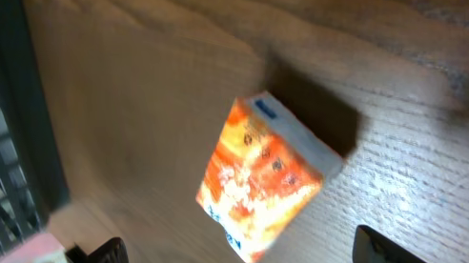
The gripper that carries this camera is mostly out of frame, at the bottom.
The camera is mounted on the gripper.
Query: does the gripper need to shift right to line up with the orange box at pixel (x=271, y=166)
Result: yes
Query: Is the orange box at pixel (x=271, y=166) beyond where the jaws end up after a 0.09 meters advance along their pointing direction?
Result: no
